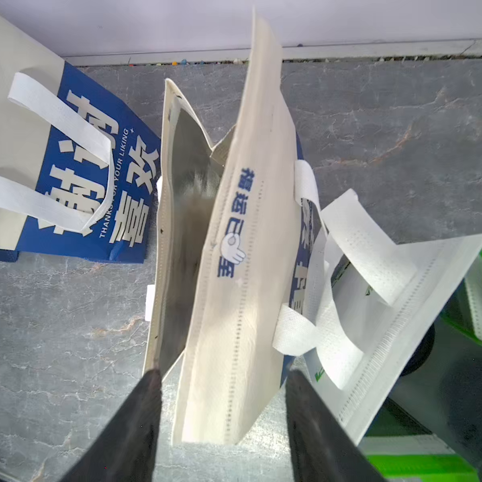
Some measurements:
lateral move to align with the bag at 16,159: 7.8 inches to the left
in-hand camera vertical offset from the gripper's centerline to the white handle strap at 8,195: 0.3 inches up
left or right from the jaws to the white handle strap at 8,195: Left
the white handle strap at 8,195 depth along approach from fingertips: 6.8 inches
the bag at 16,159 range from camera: 10.1 inches
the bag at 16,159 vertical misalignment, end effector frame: 1.3 inches up
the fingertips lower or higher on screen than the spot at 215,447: Higher
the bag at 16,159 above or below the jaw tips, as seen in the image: Above
